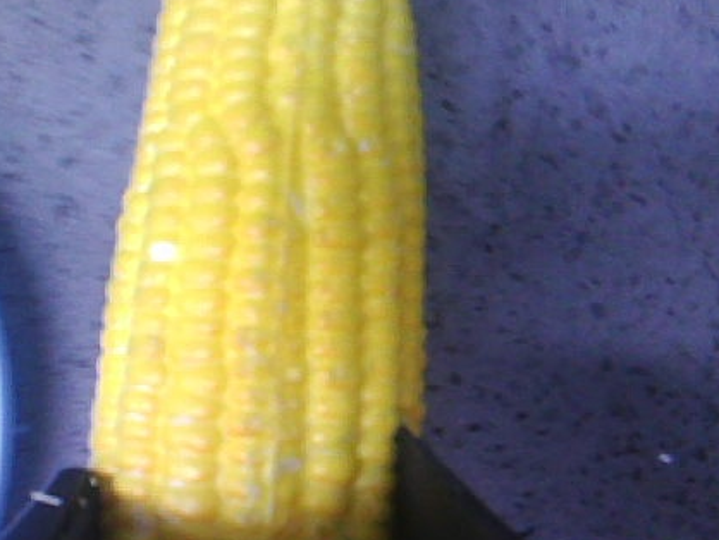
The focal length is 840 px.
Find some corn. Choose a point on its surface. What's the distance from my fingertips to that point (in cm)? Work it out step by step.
Where the fingertips would meet: at (257, 528), depth ~ 11.7 cm
Corn: at (267, 319), depth ~ 10.6 cm
Ahead = object depth - fingertip depth = 10.6 - 11.7 = -1.1 cm
Right of the fingertips ~ 0.1 cm
Down from the fingertips ~ -2.9 cm
Distance = sqrt(ahead**2 + right**2 + down**2) = sqrt((-1.1)**2 + 0.1**2 + (-2.9)**2) = 3.1 cm
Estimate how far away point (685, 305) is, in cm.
17.1
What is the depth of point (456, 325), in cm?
18.3
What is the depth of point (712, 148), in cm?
17.4
